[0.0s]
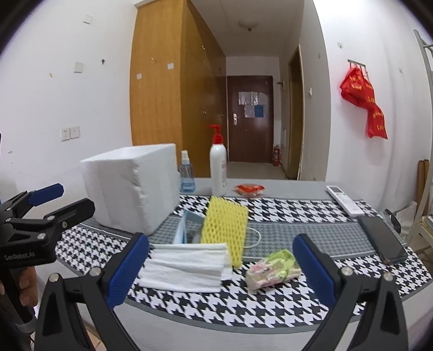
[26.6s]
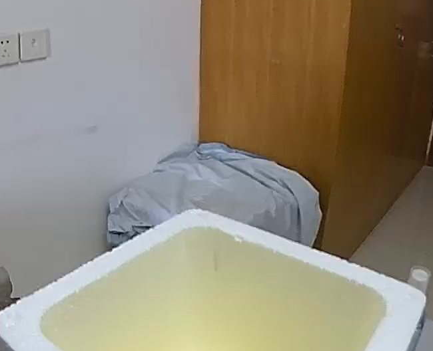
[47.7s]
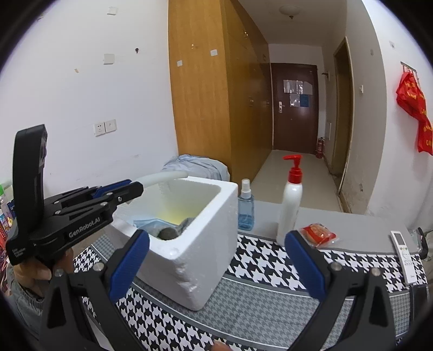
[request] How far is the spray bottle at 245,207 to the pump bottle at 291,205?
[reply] Roughly 11.5cm.
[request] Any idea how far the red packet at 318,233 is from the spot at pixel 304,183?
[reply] Roughly 210.6cm.
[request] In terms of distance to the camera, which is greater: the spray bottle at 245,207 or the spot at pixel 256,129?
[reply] The spot at pixel 256,129.
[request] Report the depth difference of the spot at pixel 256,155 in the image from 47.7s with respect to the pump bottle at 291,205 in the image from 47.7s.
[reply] Roughly 197.7cm.
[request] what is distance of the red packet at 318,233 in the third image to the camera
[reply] Roughly 32.1cm.
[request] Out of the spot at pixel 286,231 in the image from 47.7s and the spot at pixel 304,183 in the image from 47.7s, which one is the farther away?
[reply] The spot at pixel 304,183 in the image from 47.7s.
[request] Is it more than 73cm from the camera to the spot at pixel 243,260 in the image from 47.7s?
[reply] No.
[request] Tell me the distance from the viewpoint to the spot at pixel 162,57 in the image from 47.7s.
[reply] Roughly 116.8cm.
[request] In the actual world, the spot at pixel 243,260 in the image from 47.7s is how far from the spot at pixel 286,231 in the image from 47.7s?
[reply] Roughly 10.8cm.
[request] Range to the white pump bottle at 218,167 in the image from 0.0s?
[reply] Roughly 46.5cm.
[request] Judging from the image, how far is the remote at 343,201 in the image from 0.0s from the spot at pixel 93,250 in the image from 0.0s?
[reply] Roughly 61.0cm.
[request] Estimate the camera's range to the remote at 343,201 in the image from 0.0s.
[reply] Roughly 37.4cm.
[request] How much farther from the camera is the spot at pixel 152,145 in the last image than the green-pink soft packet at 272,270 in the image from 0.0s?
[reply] 116.2cm.
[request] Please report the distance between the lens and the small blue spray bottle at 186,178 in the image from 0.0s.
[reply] Roughly 52.9cm.
